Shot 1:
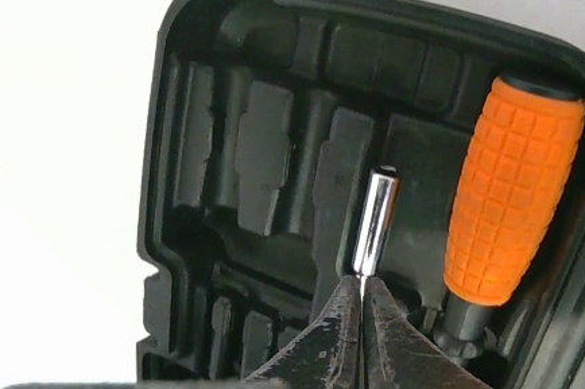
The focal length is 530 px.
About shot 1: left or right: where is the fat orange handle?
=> right
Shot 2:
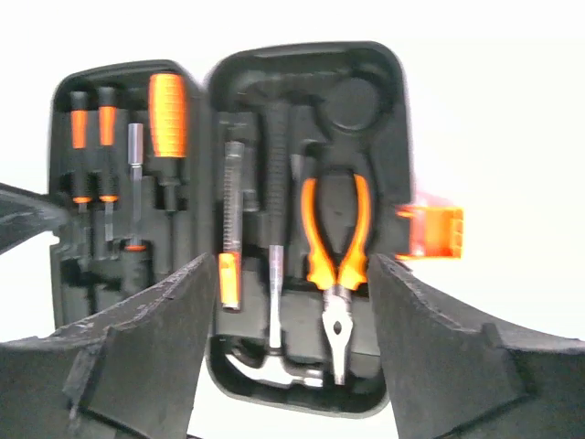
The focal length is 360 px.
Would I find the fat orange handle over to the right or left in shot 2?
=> left
